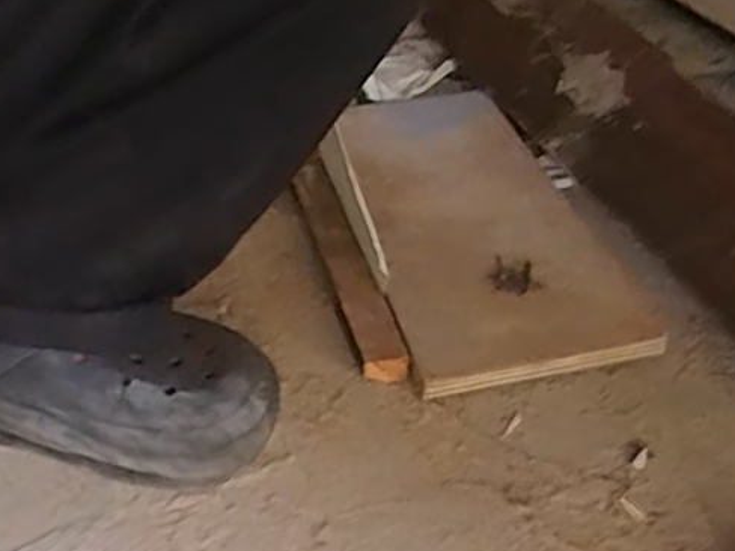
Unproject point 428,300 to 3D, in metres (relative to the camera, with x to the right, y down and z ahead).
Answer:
(0.043, 0.017, 0.638)

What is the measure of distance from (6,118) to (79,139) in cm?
3.2

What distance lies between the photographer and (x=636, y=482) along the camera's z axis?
21.60 inches

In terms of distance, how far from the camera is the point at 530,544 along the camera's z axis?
51.1 cm

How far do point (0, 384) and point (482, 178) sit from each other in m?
0.401

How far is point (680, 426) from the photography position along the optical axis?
584 mm

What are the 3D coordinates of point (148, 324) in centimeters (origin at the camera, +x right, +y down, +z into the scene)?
(-12.7, 2.9, 53.7)

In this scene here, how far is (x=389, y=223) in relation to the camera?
70.3 centimetres

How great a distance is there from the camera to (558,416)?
23.30 inches

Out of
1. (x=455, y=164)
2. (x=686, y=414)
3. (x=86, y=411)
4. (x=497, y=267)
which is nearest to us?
(x=86, y=411)

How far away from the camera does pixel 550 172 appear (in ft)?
2.558

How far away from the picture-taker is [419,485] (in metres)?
0.545

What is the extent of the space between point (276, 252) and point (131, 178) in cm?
25.4

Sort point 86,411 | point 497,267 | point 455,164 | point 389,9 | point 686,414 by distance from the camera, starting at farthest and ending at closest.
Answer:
point 455,164 > point 497,267 > point 686,414 > point 86,411 > point 389,9

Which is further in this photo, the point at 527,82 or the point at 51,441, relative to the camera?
the point at 527,82

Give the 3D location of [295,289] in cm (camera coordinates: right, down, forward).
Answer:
(-5.3, 1.1, 68.1)

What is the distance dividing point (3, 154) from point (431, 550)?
0.303 metres

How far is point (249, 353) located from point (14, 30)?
222 mm

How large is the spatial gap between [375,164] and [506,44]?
0.692 ft

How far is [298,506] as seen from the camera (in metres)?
0.530

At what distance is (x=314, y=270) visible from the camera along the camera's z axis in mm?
690

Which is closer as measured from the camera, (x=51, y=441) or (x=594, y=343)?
(x=51, y=441)

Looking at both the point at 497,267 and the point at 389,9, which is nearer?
the point at 389,9
